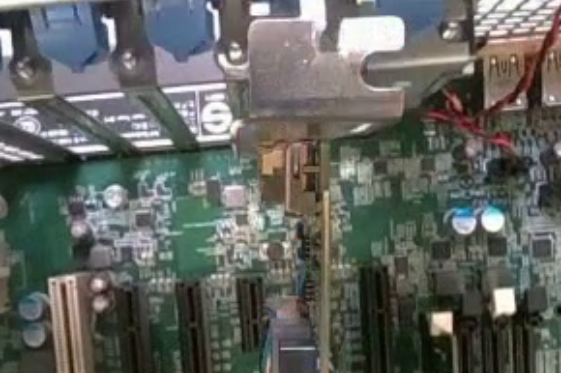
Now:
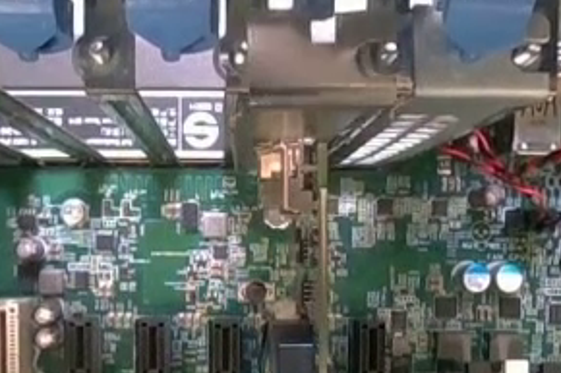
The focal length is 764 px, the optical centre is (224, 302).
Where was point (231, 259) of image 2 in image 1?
[251, 225]
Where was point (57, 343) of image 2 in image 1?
[110, 308]
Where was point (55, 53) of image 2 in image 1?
[96, 64]
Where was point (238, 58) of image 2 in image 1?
[232, 55]
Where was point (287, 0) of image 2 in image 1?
[264, 8]
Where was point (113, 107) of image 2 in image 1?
[143, 102]
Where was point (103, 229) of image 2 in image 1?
[141, 208]
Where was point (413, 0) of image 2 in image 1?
out of view
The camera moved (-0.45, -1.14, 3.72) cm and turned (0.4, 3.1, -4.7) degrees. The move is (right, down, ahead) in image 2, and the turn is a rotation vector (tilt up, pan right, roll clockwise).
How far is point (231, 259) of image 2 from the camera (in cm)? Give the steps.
Match in image 1: (251, 225)
Lens distortion: small
Without the rotation = (251, 225) rotated by (-0.4, -3.1, 4.7) degrees = (216, 231)
Shift in y = 231 - 259 = -28 px
Pixels from centre = 231 - 302 = -71 px
Depth = (focal length * move down - pixels from centre * move ahead) / shift = (764 * (-1.14) - (-71) * 3.72) / (-28) = (-870.96 - (-264.12)) / (-28) = -606.84 / (-28) = 21.7 cm
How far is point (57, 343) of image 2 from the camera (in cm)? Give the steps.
Match in image 1: (110, 308)
Lens distortion: small
Without the rotation = (110, 308) rotated by (-0.4, -3.1, 4.7) degrees = (67, 302)
Shift in y = 302 - 343 = -41 px
Pixels from centre = 302 - 302 = 0 px
Depth = (focal length * move down - pixels from centre * move ahead) / shift = (764 * (-1.14) - 0 * 3.72) / (-41) = (-870.96 - 0) / (-41) = -870.96 / (-41) = 21.2 cm
